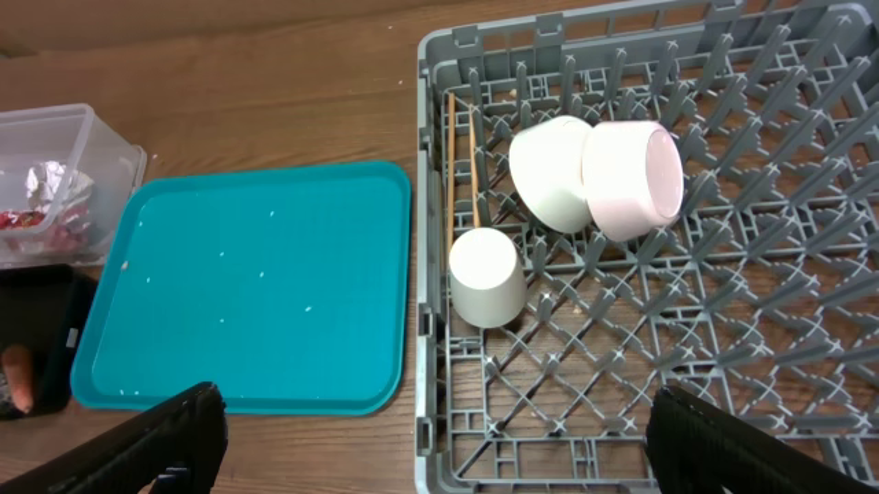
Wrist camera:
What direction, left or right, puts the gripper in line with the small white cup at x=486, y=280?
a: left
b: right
b
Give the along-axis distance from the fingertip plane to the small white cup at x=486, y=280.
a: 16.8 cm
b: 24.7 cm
b
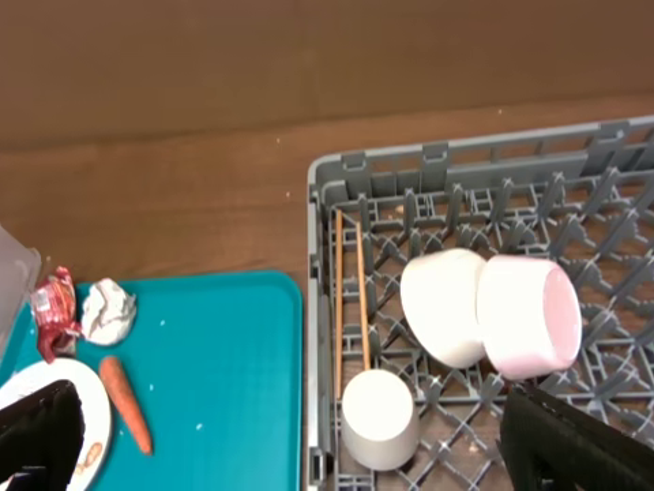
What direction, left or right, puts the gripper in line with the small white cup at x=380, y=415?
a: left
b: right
b
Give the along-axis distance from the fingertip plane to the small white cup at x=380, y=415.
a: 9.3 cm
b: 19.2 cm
b
